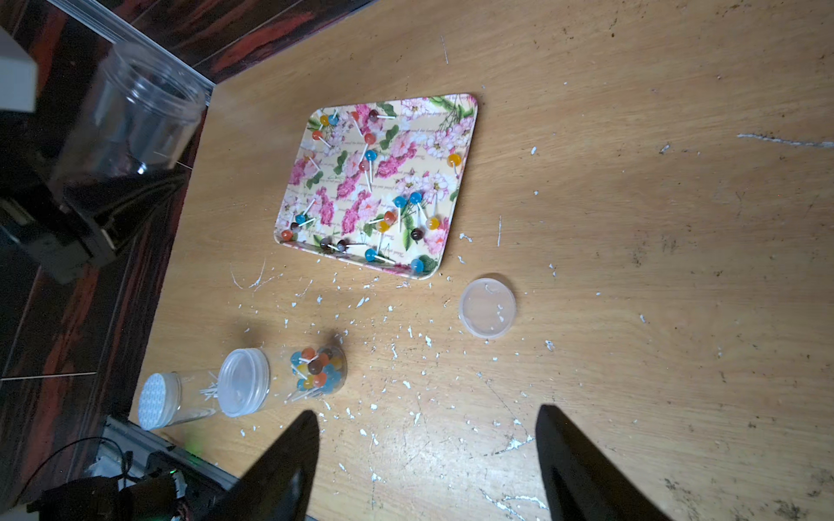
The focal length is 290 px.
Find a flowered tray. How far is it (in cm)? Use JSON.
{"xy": [418, 131], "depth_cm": 38.1}
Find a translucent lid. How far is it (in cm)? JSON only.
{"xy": [160, 391], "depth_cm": 31.7}
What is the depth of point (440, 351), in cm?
30.7
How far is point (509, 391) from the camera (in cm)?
26.8
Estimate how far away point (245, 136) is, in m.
0.593
